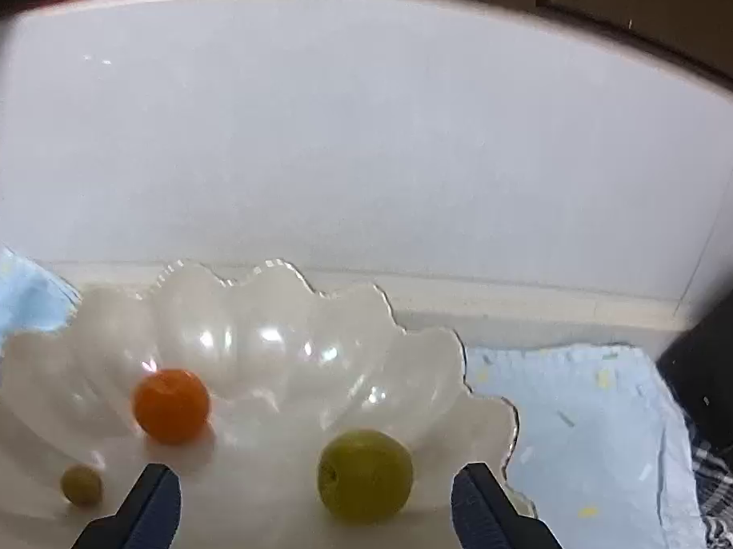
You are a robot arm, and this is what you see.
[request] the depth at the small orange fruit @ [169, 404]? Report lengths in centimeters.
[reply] Somewhere near 26.6 centimeters.
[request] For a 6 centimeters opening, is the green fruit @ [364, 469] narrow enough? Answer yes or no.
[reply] yes
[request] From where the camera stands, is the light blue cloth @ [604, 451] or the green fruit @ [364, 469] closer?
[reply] The green fruit, it seems.
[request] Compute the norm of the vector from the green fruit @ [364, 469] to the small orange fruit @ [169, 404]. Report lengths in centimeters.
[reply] It comes to 11.5 centimeters.
